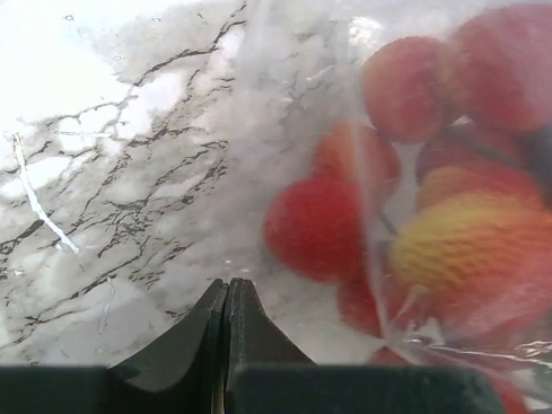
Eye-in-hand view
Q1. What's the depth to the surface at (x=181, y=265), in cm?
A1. 16.7 cm

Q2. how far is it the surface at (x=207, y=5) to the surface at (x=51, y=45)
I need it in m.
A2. 0.062 m

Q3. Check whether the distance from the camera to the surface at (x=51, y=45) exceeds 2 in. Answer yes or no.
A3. yes

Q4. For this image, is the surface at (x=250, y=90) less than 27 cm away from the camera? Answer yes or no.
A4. yes

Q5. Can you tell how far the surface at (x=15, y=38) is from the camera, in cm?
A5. 14.1 cm

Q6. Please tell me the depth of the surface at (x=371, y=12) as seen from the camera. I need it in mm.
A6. 220 mm

